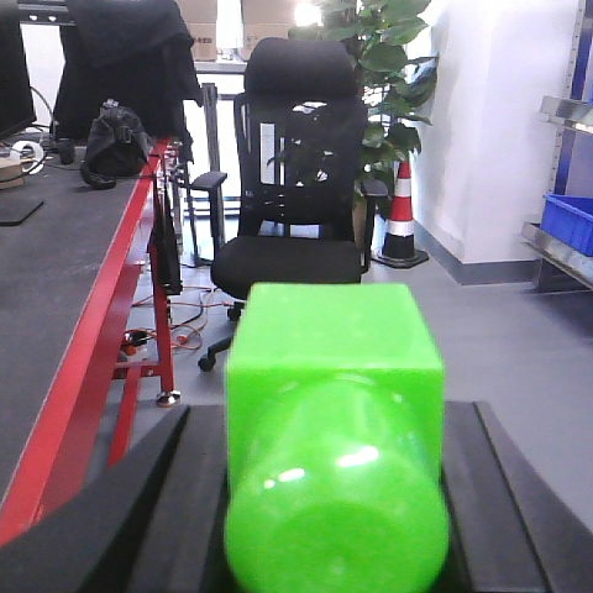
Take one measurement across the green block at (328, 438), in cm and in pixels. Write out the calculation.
Actual size ~ 3.2 cm
Edge pixels: (229, 438), (441, 438)
Size in the image = 441 - 229 = 212 px
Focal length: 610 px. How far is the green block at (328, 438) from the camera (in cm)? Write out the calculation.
Depth = focal length * actual size / size in the image = 610 * 3.2 / 212 = 9.2 cm
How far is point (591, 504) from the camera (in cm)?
157.1
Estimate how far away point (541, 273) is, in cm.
274.0
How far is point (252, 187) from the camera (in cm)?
219.7
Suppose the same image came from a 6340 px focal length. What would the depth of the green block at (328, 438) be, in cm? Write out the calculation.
Depth = focal length * actual size / size in the image = 6340 * 3.2 / 212 = 95.7 cm
